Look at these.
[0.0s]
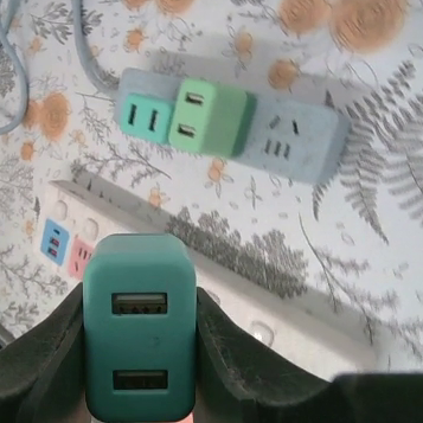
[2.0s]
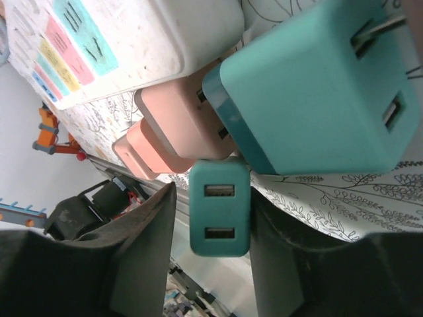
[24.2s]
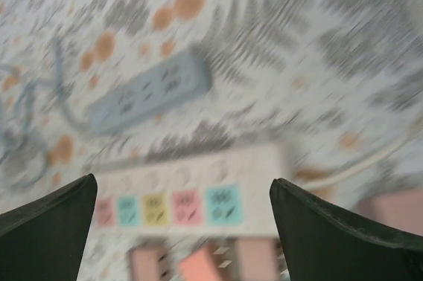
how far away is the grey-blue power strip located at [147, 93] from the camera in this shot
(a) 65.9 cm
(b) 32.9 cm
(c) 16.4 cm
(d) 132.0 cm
(b)
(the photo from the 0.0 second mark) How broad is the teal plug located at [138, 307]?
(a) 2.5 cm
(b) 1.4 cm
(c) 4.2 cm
(a)
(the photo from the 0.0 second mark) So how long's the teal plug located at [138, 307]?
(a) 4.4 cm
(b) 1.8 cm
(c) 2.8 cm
(a)
